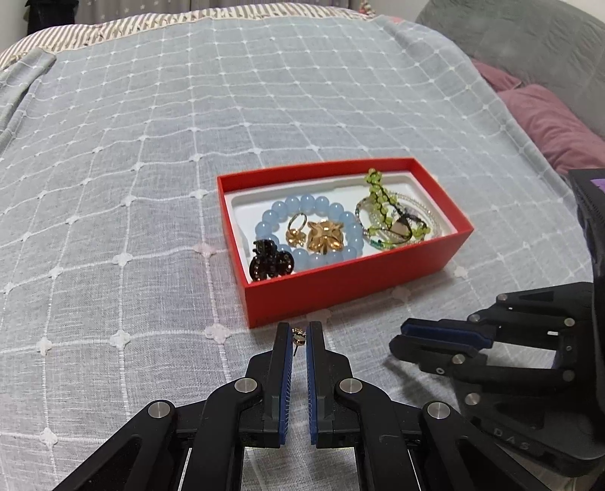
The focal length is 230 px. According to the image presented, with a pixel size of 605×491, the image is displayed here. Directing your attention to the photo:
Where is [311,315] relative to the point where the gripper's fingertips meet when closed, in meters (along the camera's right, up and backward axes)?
(0.006, -0.010, -0.065)

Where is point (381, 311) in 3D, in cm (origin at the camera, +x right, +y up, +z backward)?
(6.0, -4.4, -20.4)

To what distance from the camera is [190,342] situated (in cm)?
16.6

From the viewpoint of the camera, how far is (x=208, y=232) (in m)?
0.23

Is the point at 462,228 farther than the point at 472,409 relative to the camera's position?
Yes

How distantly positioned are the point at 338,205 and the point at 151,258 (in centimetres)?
15.5

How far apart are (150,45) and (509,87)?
1.18 meters

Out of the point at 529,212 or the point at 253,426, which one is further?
the point at 529,212

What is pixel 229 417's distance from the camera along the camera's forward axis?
2.56 inches

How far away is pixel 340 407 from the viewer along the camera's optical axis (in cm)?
7.3

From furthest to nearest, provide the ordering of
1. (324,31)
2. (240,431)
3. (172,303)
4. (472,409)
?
(324,31), (172,303), (472,409), (240,431)

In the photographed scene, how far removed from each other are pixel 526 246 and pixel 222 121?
1.485 ft

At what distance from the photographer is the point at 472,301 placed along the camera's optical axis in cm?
21.4

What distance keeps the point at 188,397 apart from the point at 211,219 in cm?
15.1

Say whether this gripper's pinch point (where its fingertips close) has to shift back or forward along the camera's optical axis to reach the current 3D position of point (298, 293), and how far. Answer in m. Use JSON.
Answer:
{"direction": "forward", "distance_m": 0.034}

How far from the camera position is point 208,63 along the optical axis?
512mm

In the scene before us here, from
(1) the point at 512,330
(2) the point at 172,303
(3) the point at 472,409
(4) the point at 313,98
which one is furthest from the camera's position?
(4) the point at 313,98

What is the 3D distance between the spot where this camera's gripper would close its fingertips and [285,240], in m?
0.07

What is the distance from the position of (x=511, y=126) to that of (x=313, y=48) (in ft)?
1.71

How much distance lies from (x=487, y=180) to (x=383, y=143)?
0.18 meters

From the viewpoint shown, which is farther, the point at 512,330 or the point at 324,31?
the point at 324,31

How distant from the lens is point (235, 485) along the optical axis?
0.05 meters

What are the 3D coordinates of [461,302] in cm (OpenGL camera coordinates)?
(14.1, -4.3, -21.4)

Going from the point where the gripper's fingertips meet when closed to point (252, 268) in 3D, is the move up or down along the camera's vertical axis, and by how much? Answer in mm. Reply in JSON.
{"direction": "up", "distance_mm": 27}

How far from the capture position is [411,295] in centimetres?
21.6

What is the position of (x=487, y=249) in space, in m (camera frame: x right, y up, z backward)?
(0.205, 0.004, -0.259)

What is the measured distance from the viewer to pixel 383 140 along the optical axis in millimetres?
384
